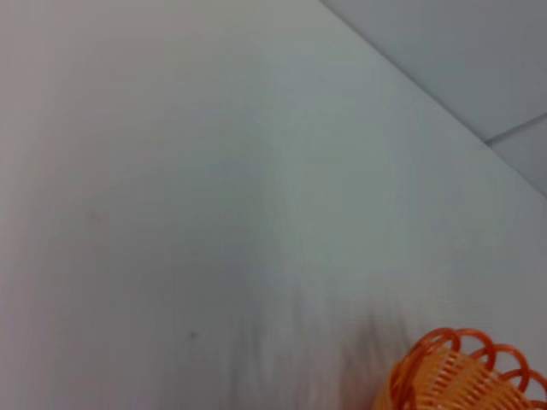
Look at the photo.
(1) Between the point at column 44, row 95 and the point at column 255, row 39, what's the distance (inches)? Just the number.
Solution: 6.1
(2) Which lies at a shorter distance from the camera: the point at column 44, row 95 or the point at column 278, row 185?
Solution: point at column 44, row 95
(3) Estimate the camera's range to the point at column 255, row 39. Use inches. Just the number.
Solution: 12.4
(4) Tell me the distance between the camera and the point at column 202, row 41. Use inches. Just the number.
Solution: 10.8
